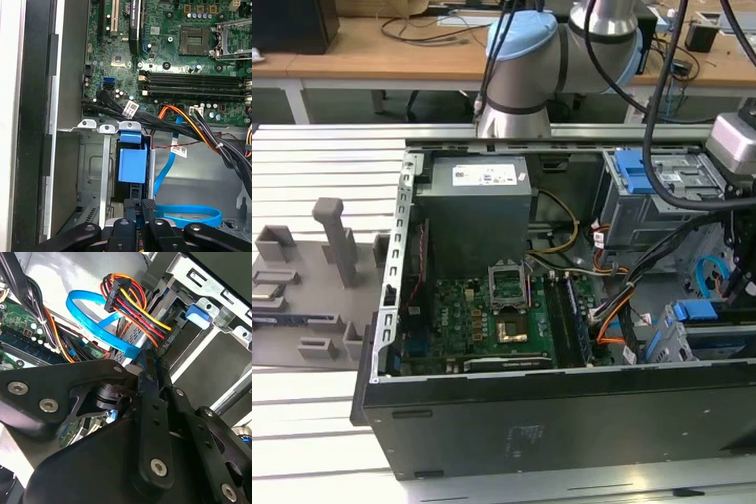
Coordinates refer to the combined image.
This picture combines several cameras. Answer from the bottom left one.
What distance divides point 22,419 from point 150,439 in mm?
42

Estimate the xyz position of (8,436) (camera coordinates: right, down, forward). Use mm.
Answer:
(-37, 19, 68)

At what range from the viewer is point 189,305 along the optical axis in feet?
0.444

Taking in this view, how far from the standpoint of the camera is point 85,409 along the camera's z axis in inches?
4.11

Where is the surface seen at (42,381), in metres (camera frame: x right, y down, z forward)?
(-0.031, 0.001, 0.080)

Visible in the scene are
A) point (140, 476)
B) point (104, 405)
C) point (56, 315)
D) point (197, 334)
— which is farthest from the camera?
point (56, 315)

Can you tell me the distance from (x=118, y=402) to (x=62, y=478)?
0.057 m

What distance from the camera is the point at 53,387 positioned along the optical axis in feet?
0.262

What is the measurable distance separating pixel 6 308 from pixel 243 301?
10.96 inches

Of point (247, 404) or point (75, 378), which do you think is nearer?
point (75, 378)

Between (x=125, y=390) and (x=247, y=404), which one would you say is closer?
(x=125, y=390)

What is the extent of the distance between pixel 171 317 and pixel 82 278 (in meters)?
0.175

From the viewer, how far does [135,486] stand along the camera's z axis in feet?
0.202

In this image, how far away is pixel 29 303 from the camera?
0.699ft

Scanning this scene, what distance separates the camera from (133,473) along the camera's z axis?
0.063 m

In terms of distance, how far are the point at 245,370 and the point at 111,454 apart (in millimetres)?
135

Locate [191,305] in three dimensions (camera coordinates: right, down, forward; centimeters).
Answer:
(4.3, -4.8, 13.6)

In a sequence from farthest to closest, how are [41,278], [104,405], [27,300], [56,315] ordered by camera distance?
[56,315] > [41,278] > [27,300] > [104,405]

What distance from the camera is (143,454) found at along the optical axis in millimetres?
64

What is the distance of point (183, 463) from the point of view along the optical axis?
0.077m

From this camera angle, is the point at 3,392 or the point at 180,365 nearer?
the point at 3,392

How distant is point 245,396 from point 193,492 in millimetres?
115

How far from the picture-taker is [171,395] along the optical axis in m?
0.119
